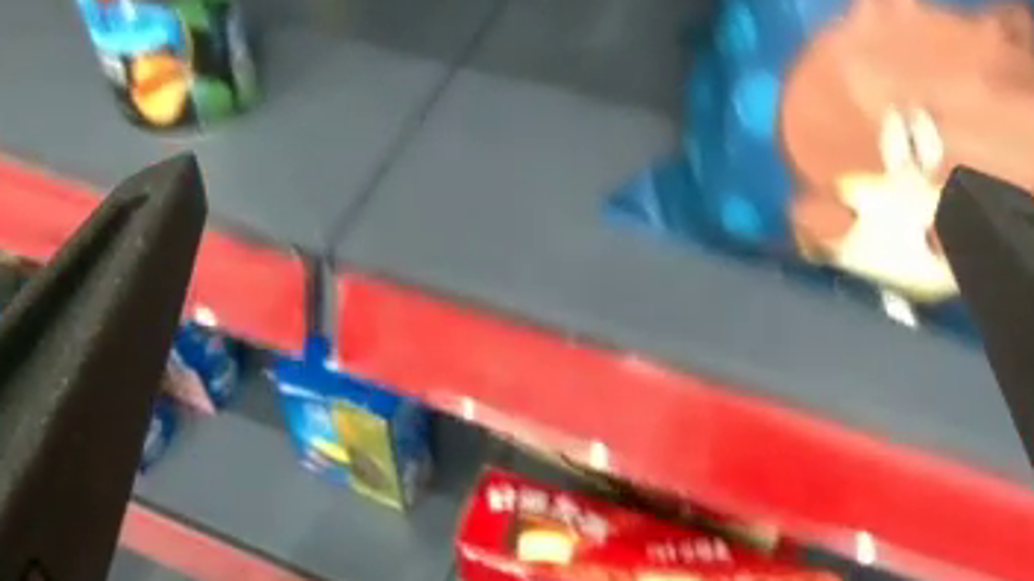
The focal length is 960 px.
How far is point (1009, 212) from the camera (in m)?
0.111
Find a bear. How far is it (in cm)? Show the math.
Position in the image: (920, 86)
Edges: (892, 290), (948, 8)
Apparent size = sqrt((948 - 892)^2 + (290 - 8)^2) = 288 px
Physical size ≈ 9.3 cm
Depth = focal length * physical size / apparent size = 960 * 9.3 / 288 = 31.0 cm
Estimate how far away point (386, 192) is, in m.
0.404
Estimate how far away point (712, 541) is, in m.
0.612
